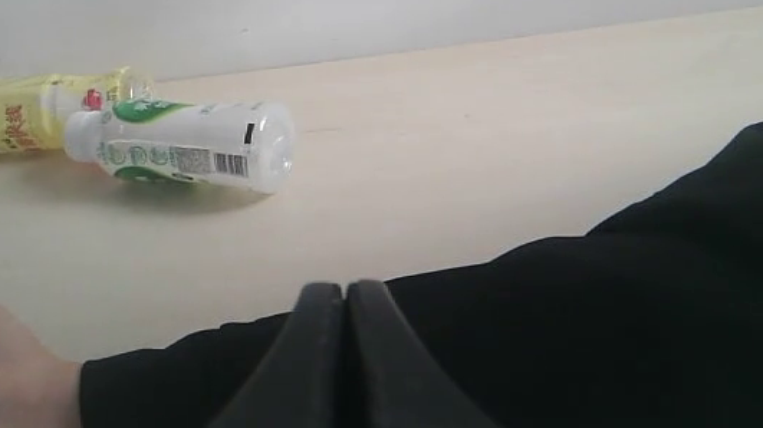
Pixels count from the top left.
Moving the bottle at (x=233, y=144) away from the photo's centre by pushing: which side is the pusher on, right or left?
right
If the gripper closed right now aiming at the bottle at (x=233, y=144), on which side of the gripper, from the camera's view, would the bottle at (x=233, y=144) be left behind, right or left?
left
